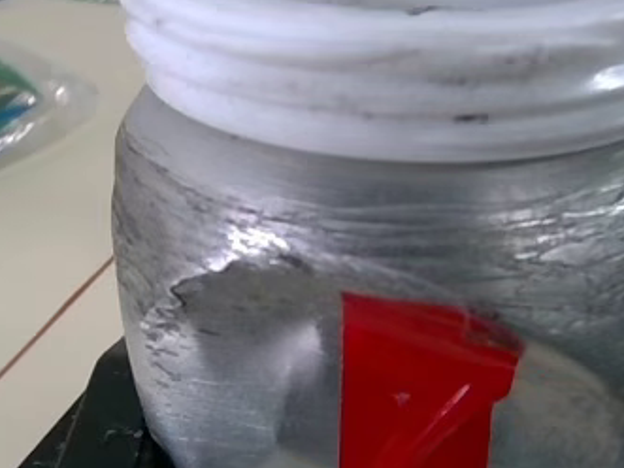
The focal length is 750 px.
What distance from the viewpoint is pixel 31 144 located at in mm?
443

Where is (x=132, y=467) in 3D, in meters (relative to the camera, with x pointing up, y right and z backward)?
(-0.020, -0.015, -0.063)

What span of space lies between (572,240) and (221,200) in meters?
0.03

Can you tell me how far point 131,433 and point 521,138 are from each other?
1.64 inches

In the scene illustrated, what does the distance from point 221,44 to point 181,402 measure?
0.03 meters

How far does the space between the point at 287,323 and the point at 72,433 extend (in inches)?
1.00

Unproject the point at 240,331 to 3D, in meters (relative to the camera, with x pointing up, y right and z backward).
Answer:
(-0.007, -0.005, -0.056)

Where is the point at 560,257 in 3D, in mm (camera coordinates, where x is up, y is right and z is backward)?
(-2, 18, -54)

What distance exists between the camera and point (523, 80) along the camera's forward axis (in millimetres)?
50

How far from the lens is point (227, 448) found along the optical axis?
0.06m

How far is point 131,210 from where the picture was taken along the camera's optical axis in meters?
0.06

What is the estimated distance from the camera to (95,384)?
7.2 centimetres

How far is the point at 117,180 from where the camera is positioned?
0.06m

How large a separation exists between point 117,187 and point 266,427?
0.02 m

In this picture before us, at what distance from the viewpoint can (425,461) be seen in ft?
0.18

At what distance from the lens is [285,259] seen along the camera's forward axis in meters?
0.05

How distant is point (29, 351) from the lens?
299 millimetres

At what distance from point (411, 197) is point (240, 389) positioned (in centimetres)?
2.0
